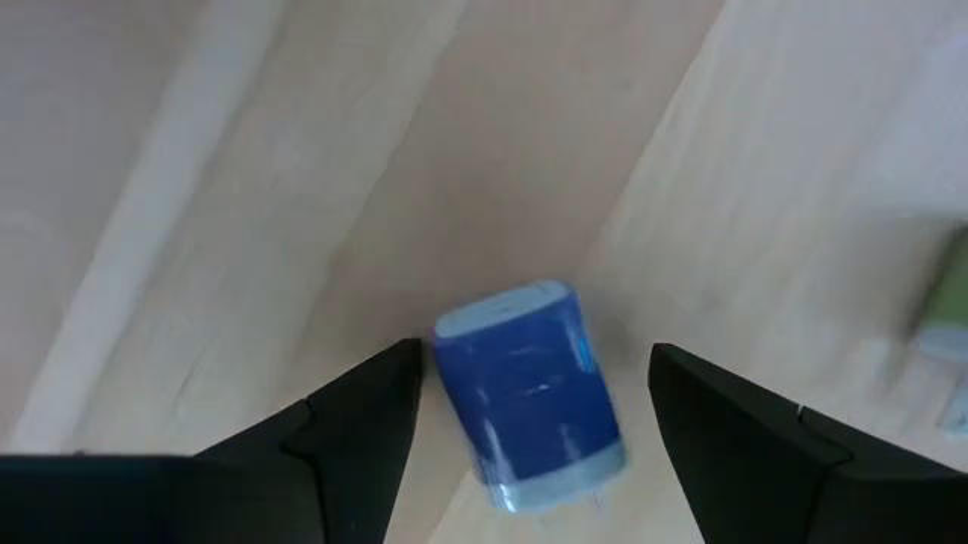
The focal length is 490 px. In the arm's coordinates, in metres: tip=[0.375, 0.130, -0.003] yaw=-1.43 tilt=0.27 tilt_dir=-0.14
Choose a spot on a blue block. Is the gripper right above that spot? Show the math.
Blue block: at (528, 395)
Where the gripper would land: (533, 362)
Offset right in the picture: about -0.005 m
Offset up in the picture: about 0.002 m
Picture right, in the arm's axes = (cos(yaw), sin(yaw)) = (cos(-1.43), sin(-1.43)) = (0.140, -0.990)
Picture up, in the arm's axes = (-sin(yaw), cos(yaw)) = (0.990, 0.140)
Move = offset right * picture right + offset up * picture up = -0.005 * (0.140, -0.990) + 0.002 * (0.990, 0.140) = (0.001, 0.005) m
New position = tip + move = (0.375, 0.130) + (0.001, 0.005) = (0.376, 0.135) m
Length of the move = sqrt(0.001^2 + 0.005^2) = 0.005 m
Lined up (within 0.02 m)? 0.005 < 0.02, so yes
